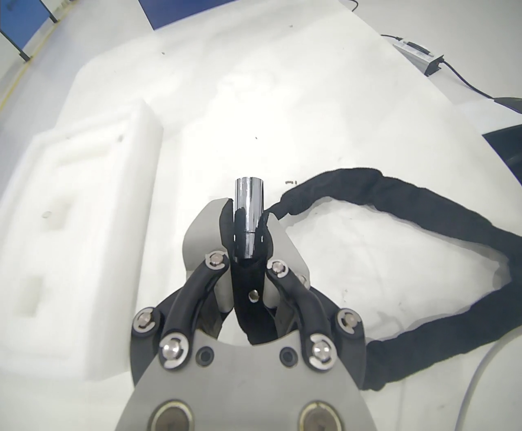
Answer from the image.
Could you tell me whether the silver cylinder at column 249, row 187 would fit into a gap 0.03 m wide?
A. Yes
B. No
A.

